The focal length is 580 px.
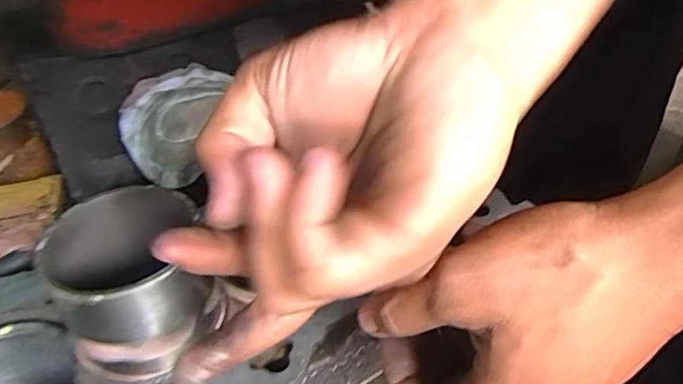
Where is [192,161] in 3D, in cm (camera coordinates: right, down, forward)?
(-15.0, -3.1, 58.6)

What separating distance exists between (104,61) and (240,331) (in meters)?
0.46

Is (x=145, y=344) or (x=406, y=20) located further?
(x=145, y=344)

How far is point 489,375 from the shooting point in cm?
19.9

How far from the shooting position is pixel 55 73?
592 millimetres

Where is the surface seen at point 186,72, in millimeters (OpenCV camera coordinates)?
(-172, -133, 642)

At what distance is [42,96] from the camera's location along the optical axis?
23.61 inches

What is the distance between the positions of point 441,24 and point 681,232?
0.312 feet

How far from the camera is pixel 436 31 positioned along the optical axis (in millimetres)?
185

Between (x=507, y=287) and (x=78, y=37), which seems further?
(x=78, y=37)

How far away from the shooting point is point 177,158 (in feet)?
1.92

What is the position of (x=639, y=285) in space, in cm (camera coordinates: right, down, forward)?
(9.1, 2.9, 18.0)

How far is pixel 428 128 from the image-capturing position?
0.17 metres

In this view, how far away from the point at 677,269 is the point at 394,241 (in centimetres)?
8.5

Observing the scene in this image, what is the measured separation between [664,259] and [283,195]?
0.12 meters

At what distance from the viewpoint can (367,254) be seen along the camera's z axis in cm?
17.6

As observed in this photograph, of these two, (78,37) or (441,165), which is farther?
(78,37)

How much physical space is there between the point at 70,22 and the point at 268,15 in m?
0.20

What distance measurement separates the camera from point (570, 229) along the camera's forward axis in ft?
0.61

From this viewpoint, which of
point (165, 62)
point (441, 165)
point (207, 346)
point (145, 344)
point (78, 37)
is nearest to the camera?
point (441, 165)

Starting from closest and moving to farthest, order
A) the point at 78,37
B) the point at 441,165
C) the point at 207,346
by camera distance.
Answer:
1. the point at 441,165
2. the point at 207,346
3. the point at 78,37

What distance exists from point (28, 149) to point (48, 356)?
414 mm

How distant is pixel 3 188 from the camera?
58.0cm
